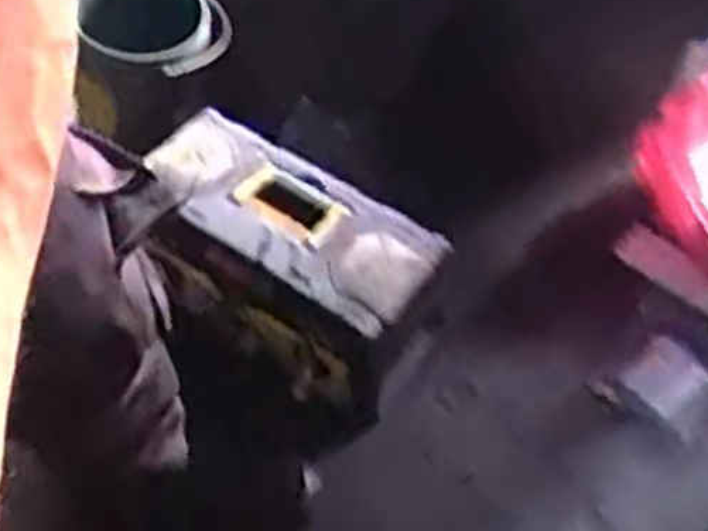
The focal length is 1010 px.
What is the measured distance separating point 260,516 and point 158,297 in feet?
1.34

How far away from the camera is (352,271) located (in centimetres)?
106.8

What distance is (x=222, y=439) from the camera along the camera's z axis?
1.08m

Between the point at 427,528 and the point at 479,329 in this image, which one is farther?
the point at 479,329

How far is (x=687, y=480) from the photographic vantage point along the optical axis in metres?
1.11

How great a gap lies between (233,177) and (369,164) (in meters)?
0.34

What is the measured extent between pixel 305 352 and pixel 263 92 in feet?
1.88

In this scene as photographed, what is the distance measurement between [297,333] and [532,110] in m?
0.53

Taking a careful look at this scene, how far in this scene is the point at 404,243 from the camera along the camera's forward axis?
1076 millimetres

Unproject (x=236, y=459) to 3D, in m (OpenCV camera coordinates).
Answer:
(-0.126, 0.206, 1.078)

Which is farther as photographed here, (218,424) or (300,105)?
(300,105)

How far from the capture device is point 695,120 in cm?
123.6

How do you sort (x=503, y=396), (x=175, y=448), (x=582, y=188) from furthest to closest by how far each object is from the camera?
1. (x=582, y=188)
2. (x=503, y=396)
3. (x=175, y=448)

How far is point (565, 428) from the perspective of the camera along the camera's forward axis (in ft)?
3.84

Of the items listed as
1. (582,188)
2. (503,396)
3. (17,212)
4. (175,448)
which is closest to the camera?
(17,212)

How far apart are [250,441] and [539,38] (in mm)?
683

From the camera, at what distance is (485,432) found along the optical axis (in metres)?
1.18

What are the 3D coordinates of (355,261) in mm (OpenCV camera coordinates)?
(0, -5, 1073)

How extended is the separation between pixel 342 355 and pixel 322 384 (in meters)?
0.04

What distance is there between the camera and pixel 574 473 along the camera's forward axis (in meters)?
1.14

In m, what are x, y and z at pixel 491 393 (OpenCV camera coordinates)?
(0.159, 0.149, 1.205)

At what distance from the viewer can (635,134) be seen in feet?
4.24

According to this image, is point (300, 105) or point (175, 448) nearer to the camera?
point (175, 448)
